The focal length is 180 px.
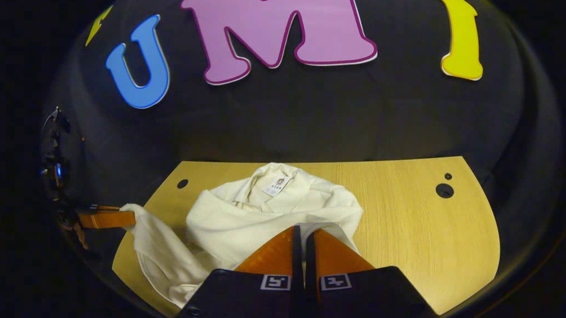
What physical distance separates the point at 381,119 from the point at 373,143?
90 millimetres

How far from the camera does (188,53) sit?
0.309 m

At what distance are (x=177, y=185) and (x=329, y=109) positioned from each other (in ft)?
2.058

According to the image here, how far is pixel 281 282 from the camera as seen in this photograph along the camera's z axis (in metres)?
0.064

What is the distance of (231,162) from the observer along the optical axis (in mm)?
633

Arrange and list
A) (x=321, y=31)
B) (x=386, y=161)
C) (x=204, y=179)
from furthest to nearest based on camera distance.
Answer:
(x=204, y=179)
(x=386, y=161)
(x=321, y=31)

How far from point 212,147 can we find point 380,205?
0.548 meters

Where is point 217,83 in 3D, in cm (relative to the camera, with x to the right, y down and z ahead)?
(-16.1, -20.1, 36.8)

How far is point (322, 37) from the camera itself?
25.5cm

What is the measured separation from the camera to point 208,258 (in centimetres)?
31.2

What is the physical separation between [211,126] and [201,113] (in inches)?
2.26

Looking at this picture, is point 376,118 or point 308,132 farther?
point 308,132

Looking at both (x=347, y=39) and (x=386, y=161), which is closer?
(x=347, y=39)

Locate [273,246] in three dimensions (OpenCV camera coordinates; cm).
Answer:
(-0.8, 6.7, 10.6)

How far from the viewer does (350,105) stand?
368 millimetres

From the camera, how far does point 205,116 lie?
0.463m

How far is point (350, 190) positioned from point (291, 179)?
16.2 cm

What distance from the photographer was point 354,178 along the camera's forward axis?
457 mm

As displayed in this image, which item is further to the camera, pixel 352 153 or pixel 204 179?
pixel 204 179

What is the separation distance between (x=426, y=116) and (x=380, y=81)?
0.583 ft

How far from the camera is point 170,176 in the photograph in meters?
0.668

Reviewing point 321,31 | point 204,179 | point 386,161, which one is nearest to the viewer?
point 321,31

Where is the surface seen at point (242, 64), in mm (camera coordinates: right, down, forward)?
(-92, -227, 325)
